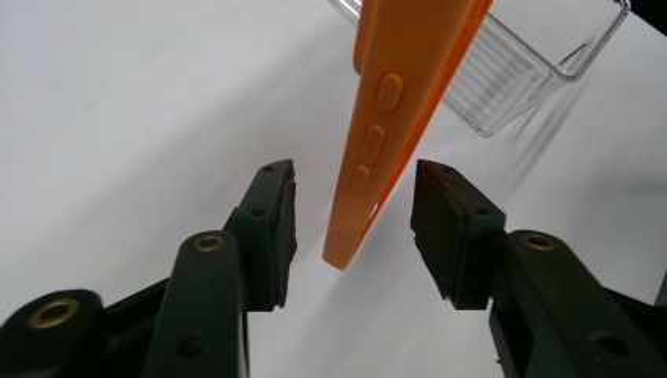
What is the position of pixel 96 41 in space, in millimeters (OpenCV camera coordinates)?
(-152, -95, 217)

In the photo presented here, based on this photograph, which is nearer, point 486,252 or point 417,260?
point 486,252

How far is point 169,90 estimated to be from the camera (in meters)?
0.217

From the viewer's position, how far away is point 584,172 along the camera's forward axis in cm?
26.3

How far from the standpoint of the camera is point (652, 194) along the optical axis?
270mm

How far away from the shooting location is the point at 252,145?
21.6 centimetres

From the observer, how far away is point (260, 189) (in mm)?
90

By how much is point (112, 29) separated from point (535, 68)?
26.4 centimetres

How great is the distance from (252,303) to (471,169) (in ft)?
0.662

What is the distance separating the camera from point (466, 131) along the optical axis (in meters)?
0.254

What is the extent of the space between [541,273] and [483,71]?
19.5 centimetres

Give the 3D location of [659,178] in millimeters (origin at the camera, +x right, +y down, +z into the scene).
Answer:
(266, -9, 276)

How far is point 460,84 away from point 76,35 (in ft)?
0.858

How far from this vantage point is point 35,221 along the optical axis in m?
0.178

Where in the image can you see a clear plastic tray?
(510, 71)

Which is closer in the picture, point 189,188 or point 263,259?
point 263,259

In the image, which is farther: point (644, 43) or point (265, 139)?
point (644, 43)

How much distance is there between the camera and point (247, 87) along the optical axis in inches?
9.01
